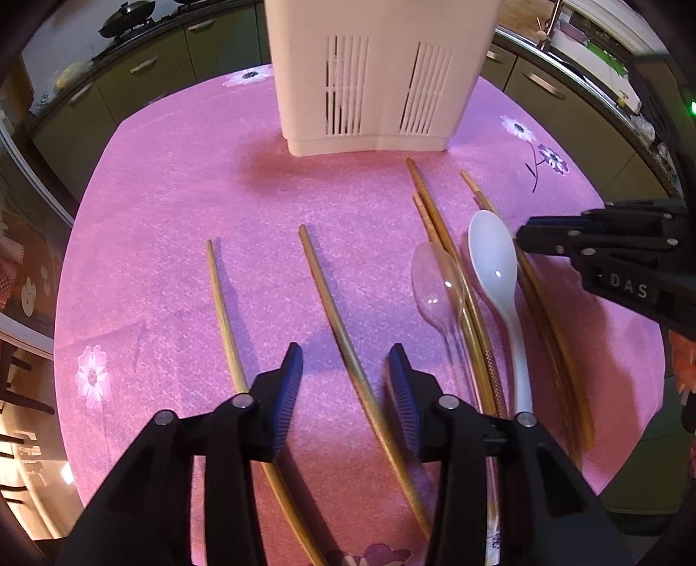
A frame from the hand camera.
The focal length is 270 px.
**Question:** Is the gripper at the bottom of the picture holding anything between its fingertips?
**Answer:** No, nothing is gripped

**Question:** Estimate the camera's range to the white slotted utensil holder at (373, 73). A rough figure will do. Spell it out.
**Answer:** twelve centimetres

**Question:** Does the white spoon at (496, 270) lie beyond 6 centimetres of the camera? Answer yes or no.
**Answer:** yes

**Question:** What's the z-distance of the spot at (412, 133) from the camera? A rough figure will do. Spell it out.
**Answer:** seventeen centimetres

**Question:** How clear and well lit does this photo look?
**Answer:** It is fairly bright and clear, with strong wide-angle distortion and some soft shadows on the table.

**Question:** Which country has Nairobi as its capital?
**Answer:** Kenya

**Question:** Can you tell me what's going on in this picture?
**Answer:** A black gripper reaches over a pink floral-covered table in a kitchen, where wooden chopsticks and plastic spoons lie in front of a pale slotted container, with another black gripper at the right.

